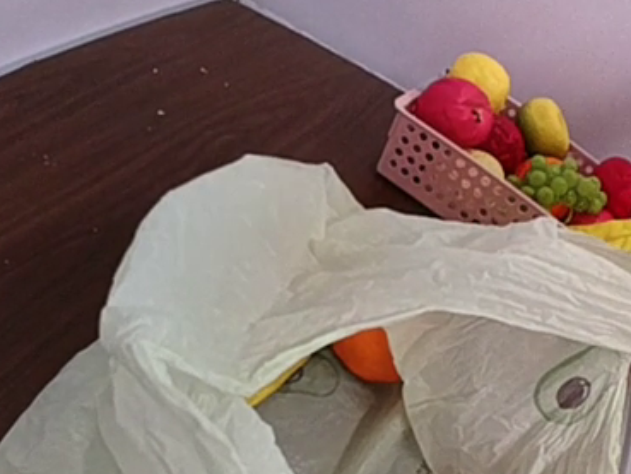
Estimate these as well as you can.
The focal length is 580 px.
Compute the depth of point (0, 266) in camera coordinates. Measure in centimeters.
37.3 cm
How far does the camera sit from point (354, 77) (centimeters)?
75.7 cm
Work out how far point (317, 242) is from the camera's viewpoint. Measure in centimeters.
30.0 cm
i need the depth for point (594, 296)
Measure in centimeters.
23.5 cm
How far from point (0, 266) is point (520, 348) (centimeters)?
35.7 cm
